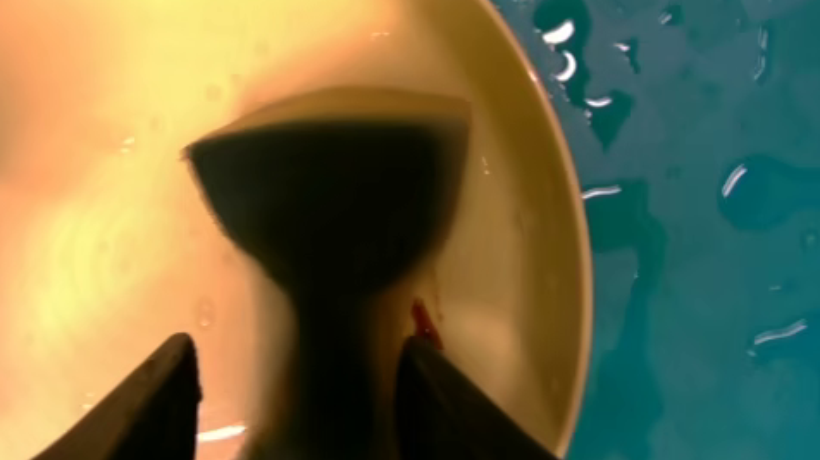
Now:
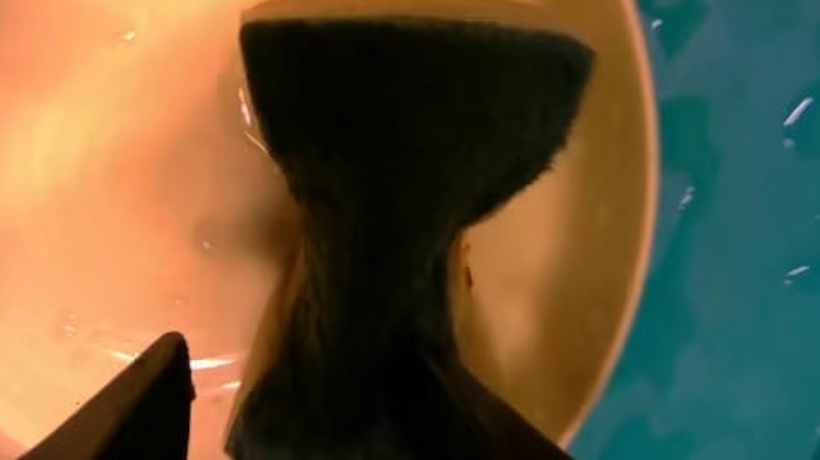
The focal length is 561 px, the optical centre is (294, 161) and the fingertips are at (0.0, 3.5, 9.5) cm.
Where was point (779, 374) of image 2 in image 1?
[758, 450]
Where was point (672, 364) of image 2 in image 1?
[647, 439]
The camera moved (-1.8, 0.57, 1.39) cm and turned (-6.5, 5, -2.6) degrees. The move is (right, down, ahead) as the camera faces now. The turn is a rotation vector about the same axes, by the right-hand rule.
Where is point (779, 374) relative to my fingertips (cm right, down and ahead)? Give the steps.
In image 1: (758, 450)
Lens distortion: small
Corrected for the turn = (758, 450) rotated by (6.5, -5, 2.6) degrees = (651, 376)
Parallax in x = 651 - 779 = -128 px
Pixels from centre = 651 - 294 = 357 px
Depth = (focal length * move right - pixels from centre * move ahead) / parallax = (561 * (-1.8) - 357 * 1.39) / (-128) = (-1009.8 - 496.23) / (-128) = -1506.03 / (-128) = 11.8 cm
Right of the camera = (x - centre x) * depth / focal length = (779 - 294) * 11.8 / 561 = 10.2 cm
Down from the camera = (y - centre y) * depth / focal length = (374 - 161) * 11.8 / 561 = 4.5 cm
Offset = (right, down, depth) - fingertips = (10.2, 4.5, 11.8) - (0.0, 3.5, 9.5) = (10.2, 1.0, 2.3) cm
Between the fingers? no
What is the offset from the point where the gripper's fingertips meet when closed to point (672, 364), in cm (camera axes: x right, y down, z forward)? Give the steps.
In image 1: (647, 439)
Lens distortion: small
Corrected for the turn = (647, 439) rotated by (6.5, -5, 2.6) degrees = (557, 366)
Parallax in x = 557 - 672 = -115 px
Pixels from centre = 557 - 294 = 263 px
Depth = (focal length * move right - pixels from centre * move ahead) / parallax = (561 * (-1.8) - 263 * 1.39) / (-115) = (-1009.8 - 365.57) / (-115) = -1375.37 / (-115) = 12.0 cm
Right of the camera = (x - centre x) * depth / focal length = (672 - 294) * 12.0 / 561 = 8.1 cm
Down from the camera = (y - centre y) * depth / focal length = (364 - 161) * 12.0 / 561 = 4.3 cm
Offset = (right, down, depth) - fingertips = (8.1, 4.3, 12.0) - (0.0, 3.5, 9.5) = (8.1, 0.8, 2.5) cm
Between the fingers? no
